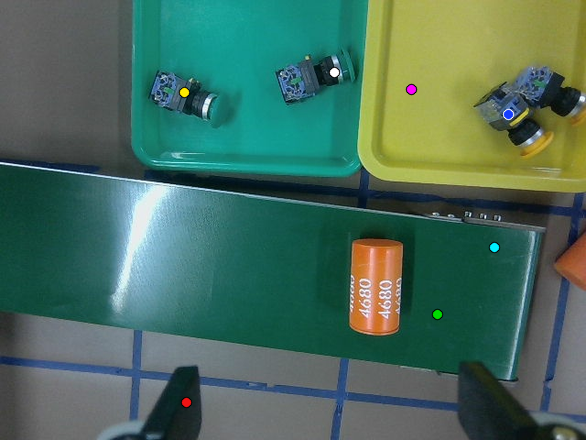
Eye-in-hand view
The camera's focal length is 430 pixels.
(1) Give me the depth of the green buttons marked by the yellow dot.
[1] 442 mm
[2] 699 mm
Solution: 1
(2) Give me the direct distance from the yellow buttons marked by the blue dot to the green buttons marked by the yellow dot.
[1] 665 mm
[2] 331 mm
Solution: 2
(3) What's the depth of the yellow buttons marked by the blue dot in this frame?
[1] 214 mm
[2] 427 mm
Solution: 2
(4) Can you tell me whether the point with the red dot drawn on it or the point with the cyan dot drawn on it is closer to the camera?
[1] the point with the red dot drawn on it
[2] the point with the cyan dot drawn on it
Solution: 1
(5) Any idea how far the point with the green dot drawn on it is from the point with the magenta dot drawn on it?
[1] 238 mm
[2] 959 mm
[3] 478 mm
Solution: 1
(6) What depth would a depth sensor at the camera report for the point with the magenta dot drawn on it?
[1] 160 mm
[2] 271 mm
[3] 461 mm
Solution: 3
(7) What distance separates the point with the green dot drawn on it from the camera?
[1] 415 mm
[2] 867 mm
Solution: 1
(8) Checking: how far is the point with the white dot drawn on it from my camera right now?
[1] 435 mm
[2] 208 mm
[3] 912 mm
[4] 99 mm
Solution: 1
